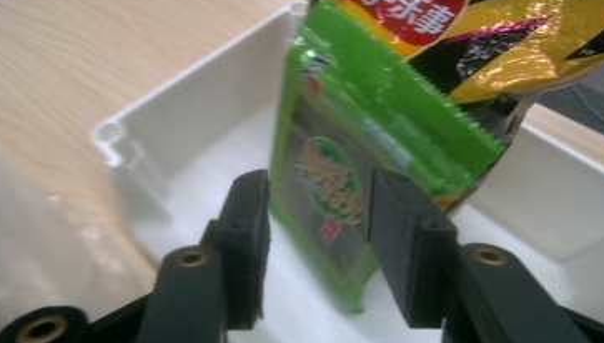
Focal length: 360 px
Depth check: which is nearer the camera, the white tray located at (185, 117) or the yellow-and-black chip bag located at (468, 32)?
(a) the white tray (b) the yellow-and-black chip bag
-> b
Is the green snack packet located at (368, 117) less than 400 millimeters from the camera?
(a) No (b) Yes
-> b
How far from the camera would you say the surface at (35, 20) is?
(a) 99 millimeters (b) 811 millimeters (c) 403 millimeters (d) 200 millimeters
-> c
